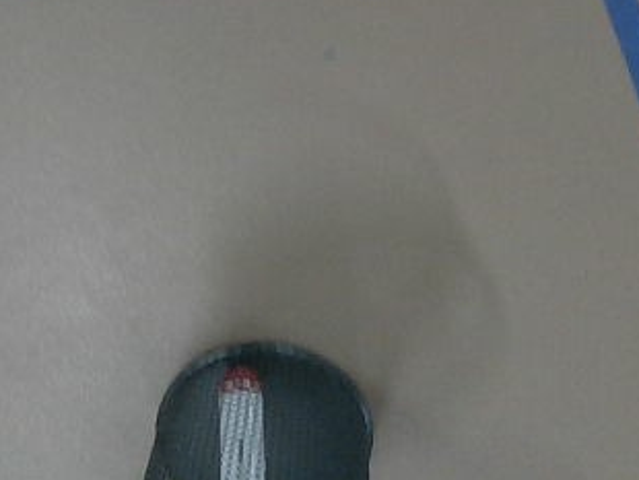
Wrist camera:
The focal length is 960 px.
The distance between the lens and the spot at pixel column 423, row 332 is 34.7cm.
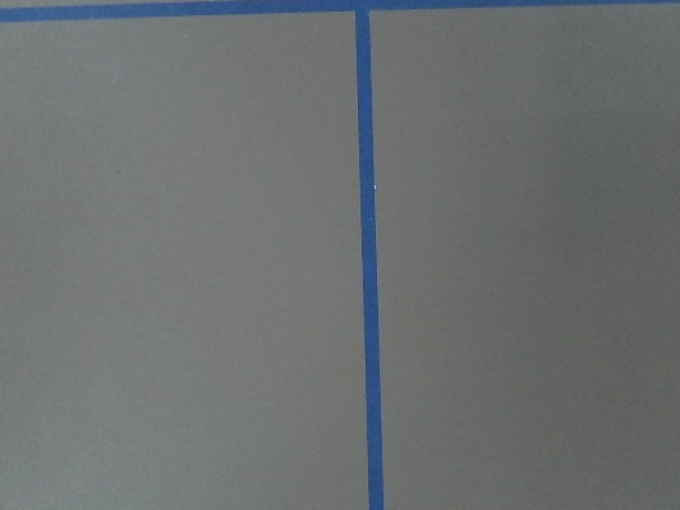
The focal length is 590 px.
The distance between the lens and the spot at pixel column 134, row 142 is 40.7cm.
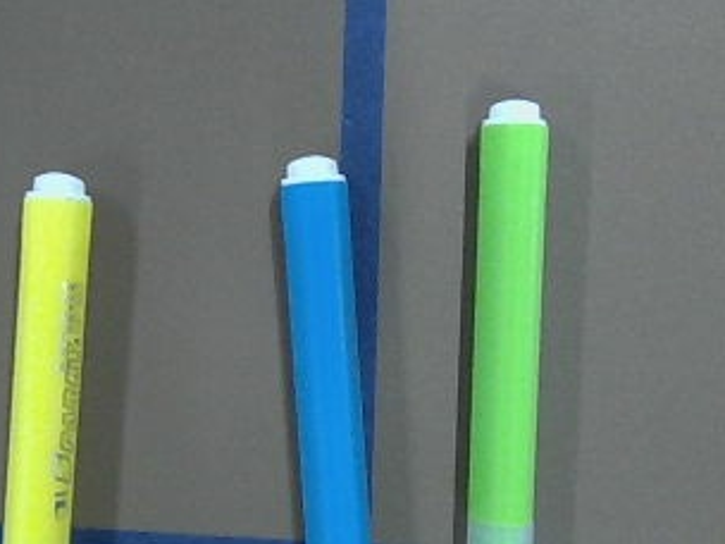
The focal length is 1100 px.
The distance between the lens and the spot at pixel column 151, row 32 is 26.4cm.
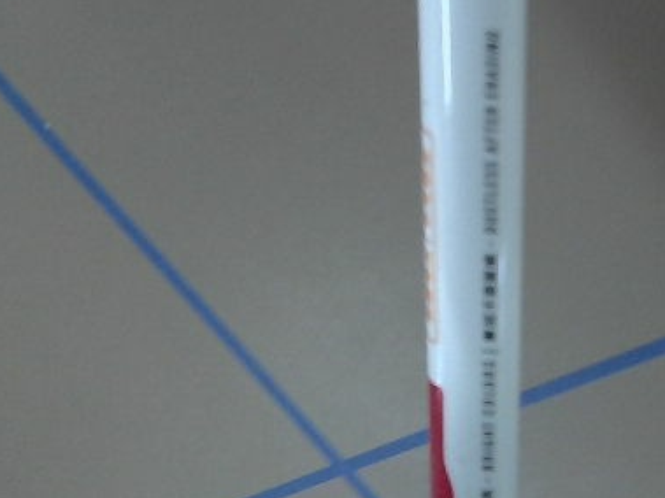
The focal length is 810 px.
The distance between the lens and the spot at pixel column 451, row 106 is 10.9cm.
